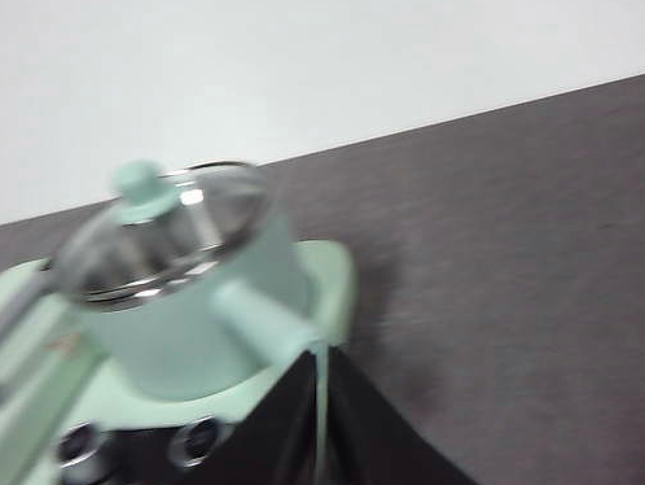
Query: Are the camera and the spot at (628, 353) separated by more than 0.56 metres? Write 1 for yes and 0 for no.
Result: 0
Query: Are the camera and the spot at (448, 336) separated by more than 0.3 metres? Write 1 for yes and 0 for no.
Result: 1
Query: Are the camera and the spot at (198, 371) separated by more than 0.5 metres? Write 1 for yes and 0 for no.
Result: 0
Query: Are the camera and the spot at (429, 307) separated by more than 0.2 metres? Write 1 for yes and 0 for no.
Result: 1
